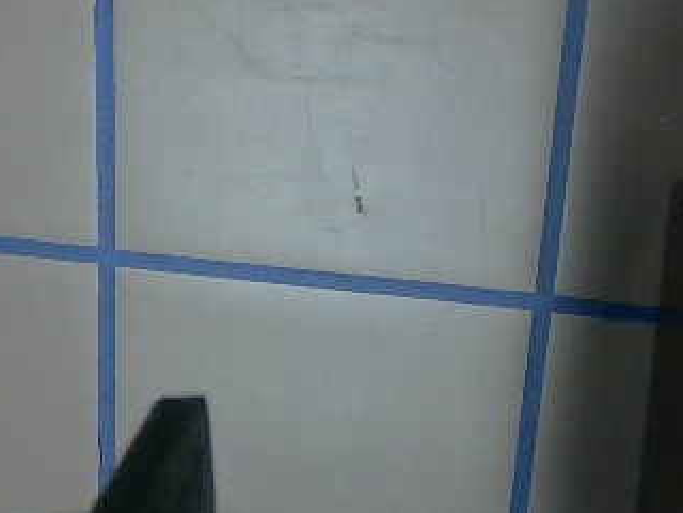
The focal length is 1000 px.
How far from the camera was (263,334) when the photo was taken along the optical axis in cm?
55.9

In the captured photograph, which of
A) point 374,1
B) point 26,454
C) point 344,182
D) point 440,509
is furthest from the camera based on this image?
point 26,454

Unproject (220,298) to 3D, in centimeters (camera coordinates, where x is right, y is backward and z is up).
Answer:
(-6.5, -55.6, -2.2)

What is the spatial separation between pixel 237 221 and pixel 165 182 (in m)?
0.043

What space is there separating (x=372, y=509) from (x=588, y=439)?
0.423 ft

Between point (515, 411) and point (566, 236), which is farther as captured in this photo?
point (515, 411)

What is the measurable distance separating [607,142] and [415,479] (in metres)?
0.218

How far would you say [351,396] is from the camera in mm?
561

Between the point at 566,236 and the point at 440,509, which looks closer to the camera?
the point at 566,236

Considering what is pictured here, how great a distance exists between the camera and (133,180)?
0.543 m

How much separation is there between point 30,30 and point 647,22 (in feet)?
1.032

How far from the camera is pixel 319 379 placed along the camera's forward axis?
22.10 inches

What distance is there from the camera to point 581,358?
529 mm

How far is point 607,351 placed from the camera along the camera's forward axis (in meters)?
0.525

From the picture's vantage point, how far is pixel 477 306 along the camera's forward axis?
531 millimetres

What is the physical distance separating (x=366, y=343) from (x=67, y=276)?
0.169 metres

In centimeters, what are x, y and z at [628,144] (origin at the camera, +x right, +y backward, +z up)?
(14.4, -48.8, 5.6)

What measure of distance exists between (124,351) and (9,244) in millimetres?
86

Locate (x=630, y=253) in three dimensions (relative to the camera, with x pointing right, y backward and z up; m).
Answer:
(0.149, -0.506, 0.001)

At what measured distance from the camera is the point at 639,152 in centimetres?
48.8

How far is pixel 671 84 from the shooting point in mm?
474

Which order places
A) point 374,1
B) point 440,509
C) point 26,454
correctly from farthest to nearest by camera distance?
point 26,454 → point 440,509 → point 374,1
